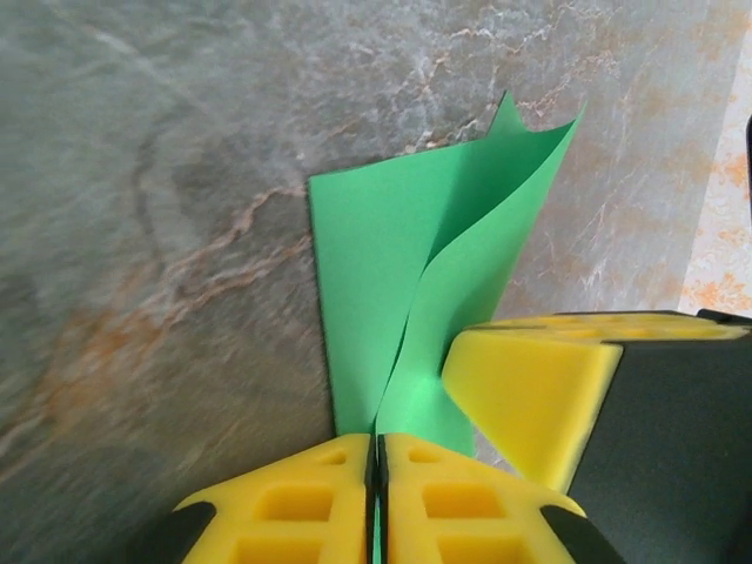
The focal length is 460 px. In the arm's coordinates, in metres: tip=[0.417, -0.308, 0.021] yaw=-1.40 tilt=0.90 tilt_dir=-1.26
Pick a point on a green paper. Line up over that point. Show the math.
Green paper: at (421, 234)
Spot straight below the gripper: (355, 442)
Offset right in the picture ≈ 0.019 m
Offset up in the picture ≈ 0.041 m
Picture right, in the arm's axes = (cos(yaw), sin(yaw)) = (cos(-1.40), sin(-1.40)) = (0.170, -0.985)
Picture up, in the arm's axes = (-sin(yaw), cos(yaw)) = (0.985, 0.170)
Move = offset right * picture right + offset up * picture up = 0.019 * (0.170, -0.985) + 0.041 * (0.985, 0.170) = (0.044, -0.012) m
Target = tip + move = (0.417, -0.308) + (0.044, -0.012) = (0.461, -0.320) m
Distance to move = sqrt(0.044^2 + (-0.012)^2) = 0.046 m
Lined up before moving (within 0.02 m)? 0.046 >= 0.02, so no
